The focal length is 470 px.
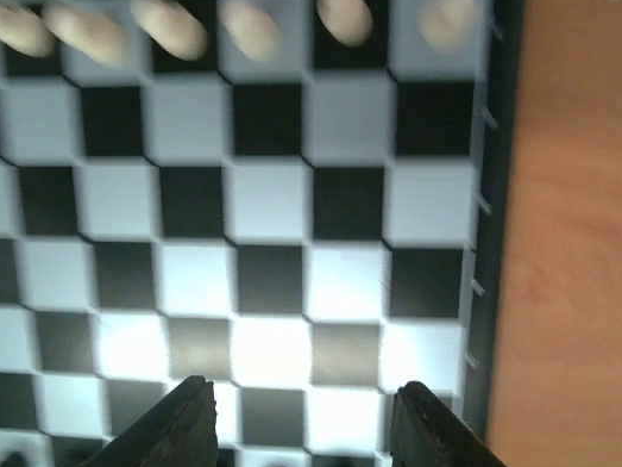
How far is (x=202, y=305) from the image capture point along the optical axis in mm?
196

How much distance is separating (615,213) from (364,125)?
0.360ft

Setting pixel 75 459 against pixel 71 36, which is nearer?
pixel 71 36

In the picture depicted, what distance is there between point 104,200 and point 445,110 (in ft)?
0.462

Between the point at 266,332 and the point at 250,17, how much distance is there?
0.407 ft

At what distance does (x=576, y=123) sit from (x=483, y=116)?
0.043m

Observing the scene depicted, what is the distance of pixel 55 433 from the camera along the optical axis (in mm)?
216

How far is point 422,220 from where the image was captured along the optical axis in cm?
18.2

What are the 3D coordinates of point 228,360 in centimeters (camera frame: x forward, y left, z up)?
(20.0, 3.6, -5.5)

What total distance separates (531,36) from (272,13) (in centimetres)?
9.9

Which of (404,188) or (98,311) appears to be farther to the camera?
(98,311)

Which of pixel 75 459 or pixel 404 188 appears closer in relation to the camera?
pixel 404 188

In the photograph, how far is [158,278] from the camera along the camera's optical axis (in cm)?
19.6

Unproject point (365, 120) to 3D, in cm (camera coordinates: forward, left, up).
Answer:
(17.7, -2.1, 4.2)

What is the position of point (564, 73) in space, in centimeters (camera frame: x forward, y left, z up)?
(18.2, -9.8, 6.2)

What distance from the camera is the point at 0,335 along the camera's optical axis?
0.686ft

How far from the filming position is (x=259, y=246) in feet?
0.622

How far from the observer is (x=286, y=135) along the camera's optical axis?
0.592 feet

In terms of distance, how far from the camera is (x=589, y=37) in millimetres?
179

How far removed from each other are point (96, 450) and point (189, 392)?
0.173 meters

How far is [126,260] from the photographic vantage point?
196 mm
